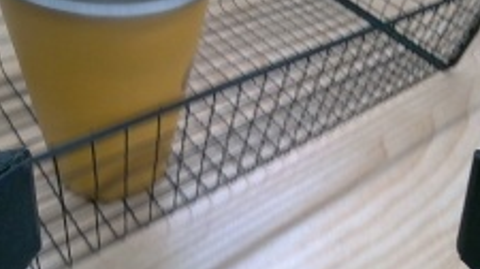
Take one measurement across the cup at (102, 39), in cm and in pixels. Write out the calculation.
Physical span ≈ 7.1 cm
Edge pixels: (22, 70), (206, 0)
Span in the image = √((206 − 22)² + (70 − 0)²) = 197 px
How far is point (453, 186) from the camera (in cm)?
26.5
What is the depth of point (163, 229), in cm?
21.9
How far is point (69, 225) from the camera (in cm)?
21.3
